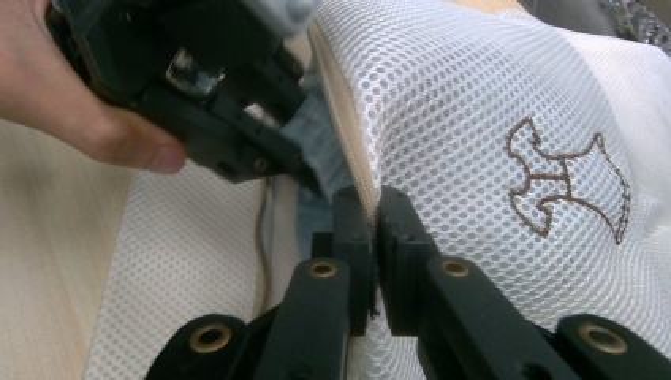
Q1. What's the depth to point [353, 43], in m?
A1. about 0.125 meters

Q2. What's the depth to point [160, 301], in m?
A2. about 0.189 meters

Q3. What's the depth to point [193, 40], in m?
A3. about 0.123 meters

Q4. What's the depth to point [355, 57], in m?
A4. about 0.119 meters

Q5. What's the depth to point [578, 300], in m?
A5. about 0.146 meters

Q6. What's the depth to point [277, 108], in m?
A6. about 0.181 meters

